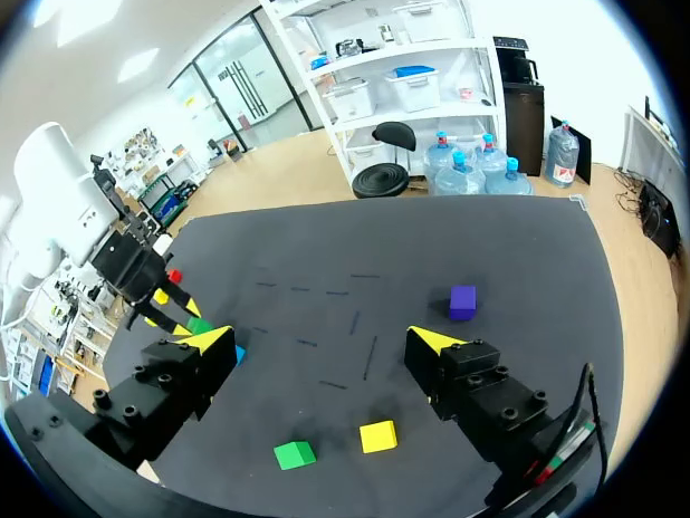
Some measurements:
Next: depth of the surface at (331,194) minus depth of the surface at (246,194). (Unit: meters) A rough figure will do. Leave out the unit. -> -0.6
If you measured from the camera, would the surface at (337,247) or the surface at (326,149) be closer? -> surface at (337,247)
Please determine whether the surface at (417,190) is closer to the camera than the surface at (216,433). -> No
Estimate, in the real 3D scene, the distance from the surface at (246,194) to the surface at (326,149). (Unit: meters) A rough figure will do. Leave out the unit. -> 1.1
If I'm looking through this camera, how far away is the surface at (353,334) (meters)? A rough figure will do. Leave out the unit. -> 0.3
